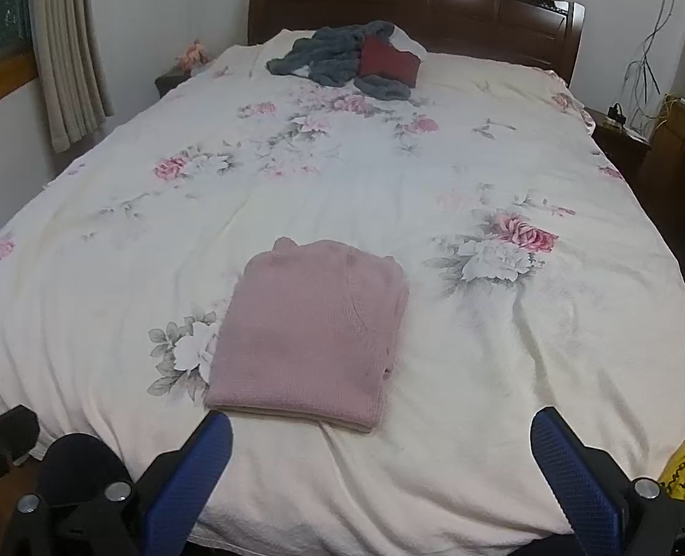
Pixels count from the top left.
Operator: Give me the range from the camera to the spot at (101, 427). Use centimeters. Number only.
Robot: 38.8
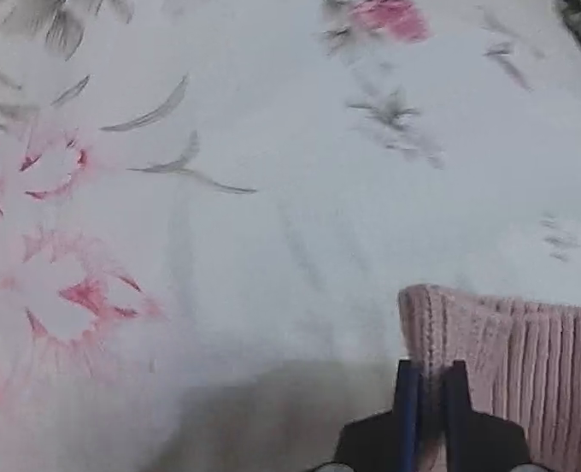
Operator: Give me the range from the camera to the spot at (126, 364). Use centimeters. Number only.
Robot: 20.1
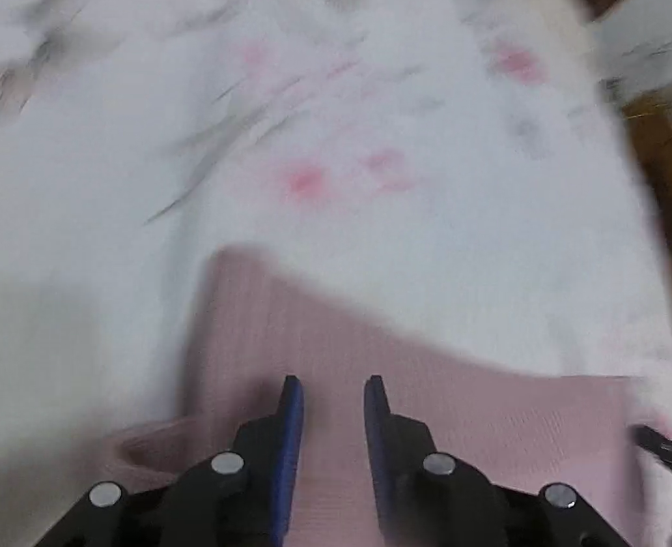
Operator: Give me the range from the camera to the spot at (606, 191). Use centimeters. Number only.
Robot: 47.5
